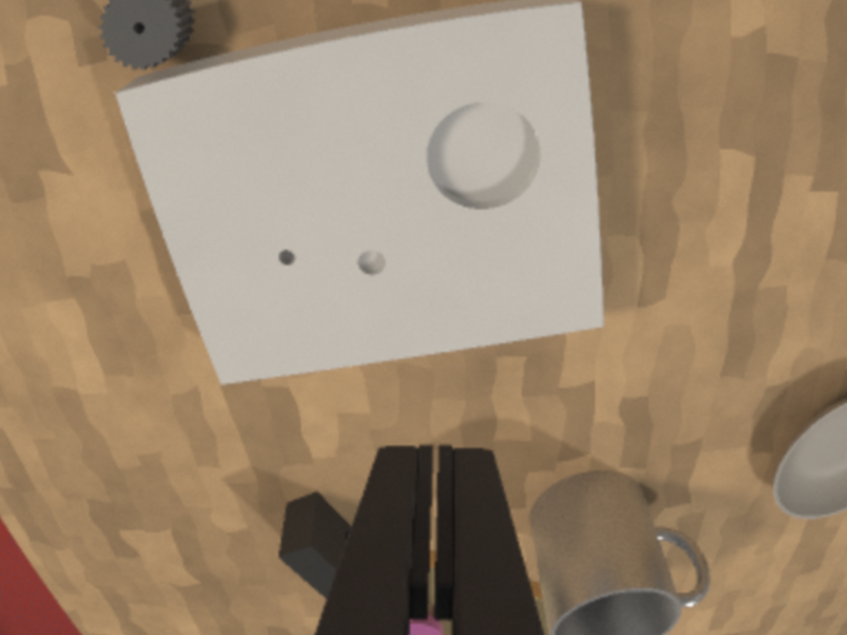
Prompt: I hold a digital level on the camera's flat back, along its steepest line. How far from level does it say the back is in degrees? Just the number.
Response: 33

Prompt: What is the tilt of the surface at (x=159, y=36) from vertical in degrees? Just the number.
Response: 90

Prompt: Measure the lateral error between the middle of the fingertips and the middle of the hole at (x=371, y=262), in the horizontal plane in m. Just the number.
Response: 0.079

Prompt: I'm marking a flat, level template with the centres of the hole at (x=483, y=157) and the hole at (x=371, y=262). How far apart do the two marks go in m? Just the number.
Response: 0.074

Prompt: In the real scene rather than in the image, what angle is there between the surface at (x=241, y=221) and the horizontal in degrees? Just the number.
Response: 0

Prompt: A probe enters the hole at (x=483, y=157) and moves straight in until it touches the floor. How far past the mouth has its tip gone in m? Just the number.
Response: 0.008

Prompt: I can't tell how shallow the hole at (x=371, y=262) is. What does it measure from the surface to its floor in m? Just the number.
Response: 0.005

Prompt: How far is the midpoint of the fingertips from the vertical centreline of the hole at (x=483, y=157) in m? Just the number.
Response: 0.038

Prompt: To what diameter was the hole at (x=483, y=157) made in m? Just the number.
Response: 0.052

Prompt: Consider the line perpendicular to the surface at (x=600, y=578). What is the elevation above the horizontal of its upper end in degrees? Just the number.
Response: 0

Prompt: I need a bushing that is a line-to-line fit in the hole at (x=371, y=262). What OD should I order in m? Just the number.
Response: 0.013

